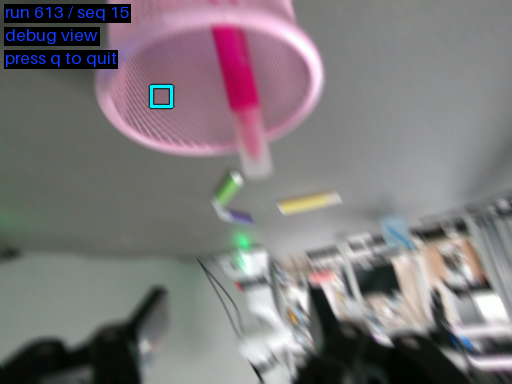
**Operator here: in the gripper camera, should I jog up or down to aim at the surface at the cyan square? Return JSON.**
{"value": "up"}

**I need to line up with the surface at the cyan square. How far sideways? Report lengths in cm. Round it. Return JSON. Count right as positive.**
{"right_cm": -4}

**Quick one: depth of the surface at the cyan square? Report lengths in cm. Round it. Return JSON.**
{"value_cm": 15}

